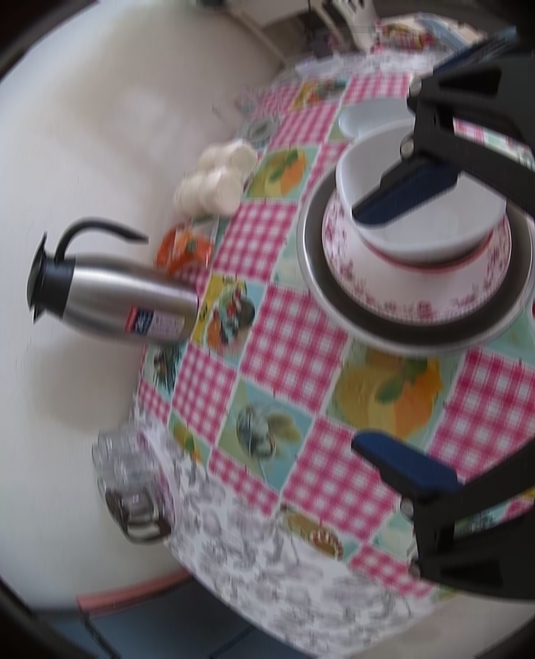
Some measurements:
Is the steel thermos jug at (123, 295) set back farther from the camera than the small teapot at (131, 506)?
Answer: No.
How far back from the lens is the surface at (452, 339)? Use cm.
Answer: 15.7
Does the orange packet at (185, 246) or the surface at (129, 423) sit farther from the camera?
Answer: surface at (129, 423)
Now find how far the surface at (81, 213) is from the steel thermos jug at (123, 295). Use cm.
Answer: 21.8
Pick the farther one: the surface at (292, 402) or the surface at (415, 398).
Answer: surface at (292, 402)
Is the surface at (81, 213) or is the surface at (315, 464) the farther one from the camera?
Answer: surface at (81, 213)
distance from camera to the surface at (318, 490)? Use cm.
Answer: 24.7
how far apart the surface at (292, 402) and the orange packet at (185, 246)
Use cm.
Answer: 28.7
